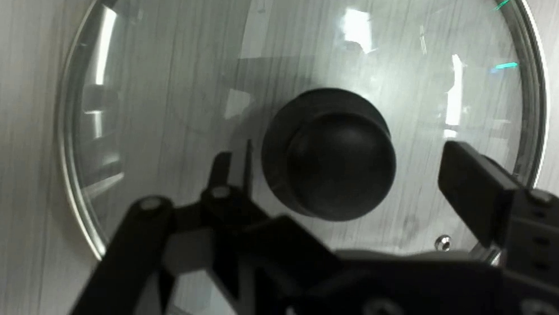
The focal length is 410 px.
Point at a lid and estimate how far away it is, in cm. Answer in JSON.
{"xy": [272, 3], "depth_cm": 21.2}
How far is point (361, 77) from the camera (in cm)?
22.3
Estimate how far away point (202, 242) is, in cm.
11.6
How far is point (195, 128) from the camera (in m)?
0.219
